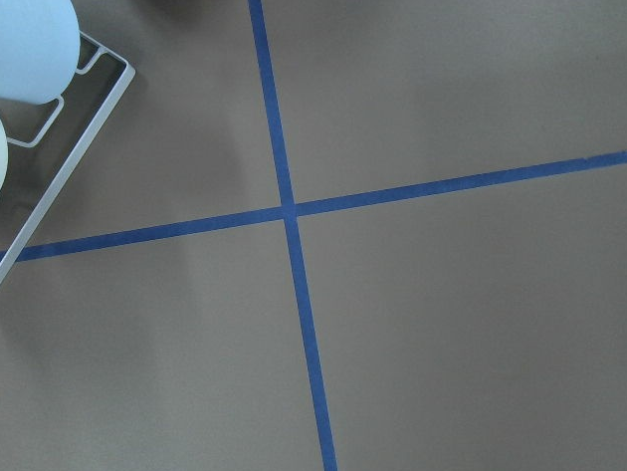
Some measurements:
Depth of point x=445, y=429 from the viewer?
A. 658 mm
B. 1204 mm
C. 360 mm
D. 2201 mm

C. 360 mm

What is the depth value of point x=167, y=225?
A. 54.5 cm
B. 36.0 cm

B. 36.0 cm

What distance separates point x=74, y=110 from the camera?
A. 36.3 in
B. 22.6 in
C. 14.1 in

C. 14.1 in

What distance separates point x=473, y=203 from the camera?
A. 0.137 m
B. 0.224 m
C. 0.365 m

C. 0.365 m

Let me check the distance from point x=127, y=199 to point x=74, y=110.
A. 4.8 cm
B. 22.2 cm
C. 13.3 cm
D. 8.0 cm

D. 8.0 cm

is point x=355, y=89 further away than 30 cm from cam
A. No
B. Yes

B. Yes

